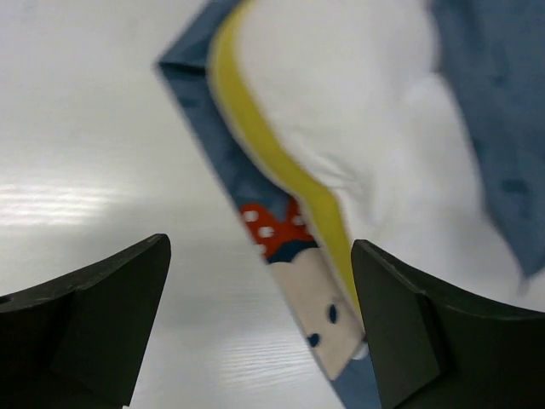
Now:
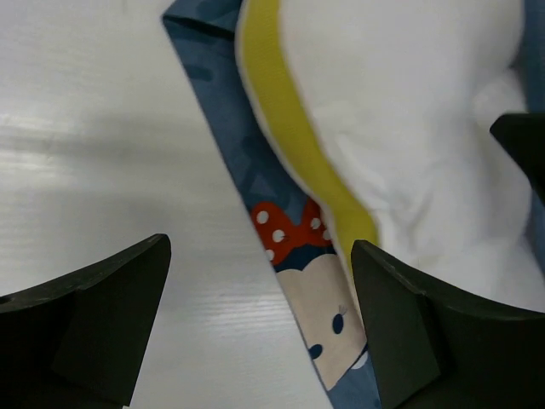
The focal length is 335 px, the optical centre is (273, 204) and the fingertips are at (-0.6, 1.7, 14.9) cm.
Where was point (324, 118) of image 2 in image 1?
[279, 119]
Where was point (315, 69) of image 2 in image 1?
[271, 82]
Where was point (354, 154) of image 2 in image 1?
[307, 144]
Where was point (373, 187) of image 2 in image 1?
[326, 167]
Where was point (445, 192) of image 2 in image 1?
[392, 166]
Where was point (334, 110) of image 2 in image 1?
[286, 112]
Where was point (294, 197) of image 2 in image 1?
[277, 198]
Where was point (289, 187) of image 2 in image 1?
[272, 190]
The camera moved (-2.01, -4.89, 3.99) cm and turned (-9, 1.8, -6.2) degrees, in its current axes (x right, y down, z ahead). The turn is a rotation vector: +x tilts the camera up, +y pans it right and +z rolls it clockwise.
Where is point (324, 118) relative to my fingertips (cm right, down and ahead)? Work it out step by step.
Match in image 1: (279, 119)
Lens distortion: small
Corrected for the turn = (279, 119) rotated by (9, -1.8, 6.2) degrees = (281, 61)
Shift in y = 61 - 118 = -57 px
Pixels from centre = 61 - 204 = -143 px
Depth = (focal length * move down - pixels from centre * move ahead) / shift = (335 * (-4.89) - (-143) * 3.99) / (-57) = (-1638.15 - (-570.57)) / (-57) = -1067.58 / (-57) = 18.7 cm
Right of the camera = (x - centre x) * depth / focal length = (324 - 273) * 18.7 / 335 = 2.8 cm
Down from the camera = (y - centre y) * depth / focal length = (118 - 204) * 18.7 / 335 = -4.8 cm
From the fingertips = (right, down, depth) - fingertips = (2.8, -4.8, 18.7) - (-0.6, 1.7, 14.9) = (3.4, -6.5, 3.8) cm
Is that point where the fingertips would close? no
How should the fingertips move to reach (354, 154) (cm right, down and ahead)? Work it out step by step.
Match in image 1: (307, 144)
Lens distortion: small
Corrected for the turn = (307, 144) rotated by (9, -1.8, 6.2) degrees = (307, 92)
Shift in y = 92 - 154 = -62 px
Pixels from centre = 92 - 204 = -112 px
Depth = (focal length * move down - pixels from centre * move ahead) / shift = (335 * (-4.89) - (-112) * 3.99) / (-62) = (-1638.15 - (-446.88)) / (-62) = -1191.27 / (-62) = 19.2 cm
Right of the camera = (x - centre x) * depth / focal length = (354 - 273) * 19.2 / 335 = 4.6 cm
Down from the camera = (y - centre y) * depth / focal length = (154 - 204) * 19.2 / 335 = -2.9 cm
From the fingertips = (right, down, depth) - fingertips = (4.6, -2.9, 19.2) - (-0.6, 1.7, 14.9) = (5.2, -4.6, 4.3) cm
Is that point where the fingertips would close? no
